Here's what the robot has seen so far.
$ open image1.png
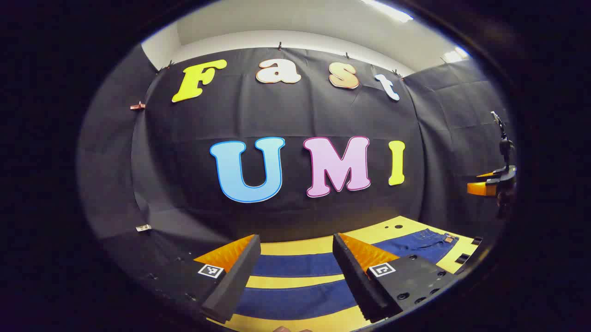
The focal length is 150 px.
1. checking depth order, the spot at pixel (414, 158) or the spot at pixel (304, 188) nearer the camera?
spot at pixel (304, 188)
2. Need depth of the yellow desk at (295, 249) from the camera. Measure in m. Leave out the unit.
0.574
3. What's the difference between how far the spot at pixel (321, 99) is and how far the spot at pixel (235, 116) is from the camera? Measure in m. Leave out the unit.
0.084
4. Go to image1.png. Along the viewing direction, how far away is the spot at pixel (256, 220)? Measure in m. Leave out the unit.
0.597
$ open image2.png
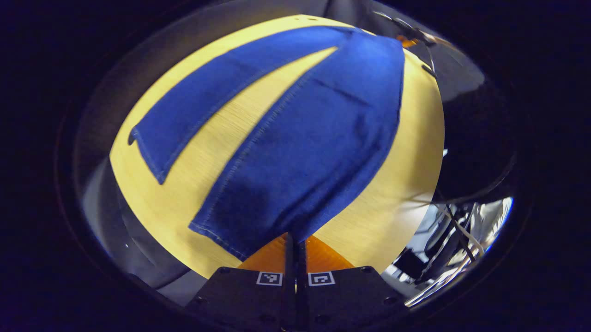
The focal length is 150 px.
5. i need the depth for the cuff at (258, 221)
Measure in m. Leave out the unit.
0.144
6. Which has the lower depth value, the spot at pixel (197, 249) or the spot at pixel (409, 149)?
spot at pixel (197, 249)
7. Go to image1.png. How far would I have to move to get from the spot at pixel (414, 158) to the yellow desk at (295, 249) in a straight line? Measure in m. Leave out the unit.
0.977
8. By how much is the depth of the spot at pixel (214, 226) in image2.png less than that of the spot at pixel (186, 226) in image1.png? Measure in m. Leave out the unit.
0.376
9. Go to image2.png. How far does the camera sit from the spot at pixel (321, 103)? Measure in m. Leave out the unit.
0.166
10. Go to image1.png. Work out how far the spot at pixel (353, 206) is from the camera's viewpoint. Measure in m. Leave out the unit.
0.686
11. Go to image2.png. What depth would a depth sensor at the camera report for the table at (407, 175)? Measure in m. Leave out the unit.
0.175
